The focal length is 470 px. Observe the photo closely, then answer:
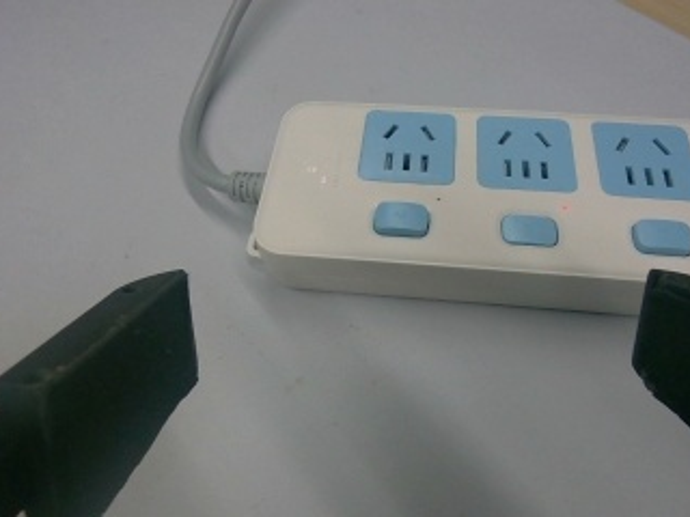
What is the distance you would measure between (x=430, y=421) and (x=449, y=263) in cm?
5.2

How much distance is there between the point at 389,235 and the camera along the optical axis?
15.3 cm

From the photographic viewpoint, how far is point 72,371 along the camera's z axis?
2.49 inches

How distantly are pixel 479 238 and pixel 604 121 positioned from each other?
0.07 m

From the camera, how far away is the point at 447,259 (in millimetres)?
147

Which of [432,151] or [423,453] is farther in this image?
[432,151]

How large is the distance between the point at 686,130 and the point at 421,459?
0.15m

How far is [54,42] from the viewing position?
267 millimetres

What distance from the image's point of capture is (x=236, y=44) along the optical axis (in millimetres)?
253

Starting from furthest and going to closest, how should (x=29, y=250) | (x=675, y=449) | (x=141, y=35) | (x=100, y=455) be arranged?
1. (x=141, y=35)
2. (x=29, y=250)
3. (x=675, y=449)
4. (x=100, y=455)

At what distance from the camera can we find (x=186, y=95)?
0.776ft

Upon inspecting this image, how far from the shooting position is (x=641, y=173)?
0.511 feet

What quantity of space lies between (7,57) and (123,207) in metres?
0.14

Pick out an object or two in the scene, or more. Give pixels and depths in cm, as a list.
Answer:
- strip (509,199): 15.5 cm

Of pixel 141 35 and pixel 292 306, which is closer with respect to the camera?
pixel 292 306

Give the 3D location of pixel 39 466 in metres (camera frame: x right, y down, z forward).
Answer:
(-0.038, 0.026, 0.060)

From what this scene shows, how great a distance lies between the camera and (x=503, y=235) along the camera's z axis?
0.489ft

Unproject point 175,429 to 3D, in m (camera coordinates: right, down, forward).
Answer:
(-0.055, 0.056, 0.157)
